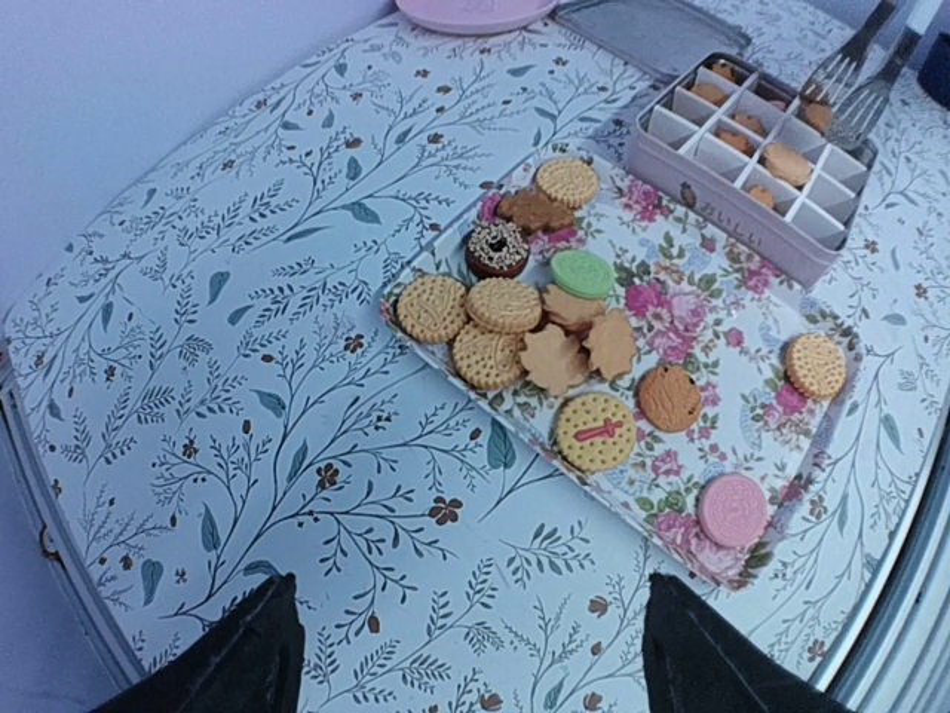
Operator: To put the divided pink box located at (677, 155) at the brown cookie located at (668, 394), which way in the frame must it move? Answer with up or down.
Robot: down
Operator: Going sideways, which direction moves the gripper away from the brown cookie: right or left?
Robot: left
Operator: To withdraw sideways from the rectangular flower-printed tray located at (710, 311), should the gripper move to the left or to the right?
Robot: left
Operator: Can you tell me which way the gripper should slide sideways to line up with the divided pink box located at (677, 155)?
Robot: right
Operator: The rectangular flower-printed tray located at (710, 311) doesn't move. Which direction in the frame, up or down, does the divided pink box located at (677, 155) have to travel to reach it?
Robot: down
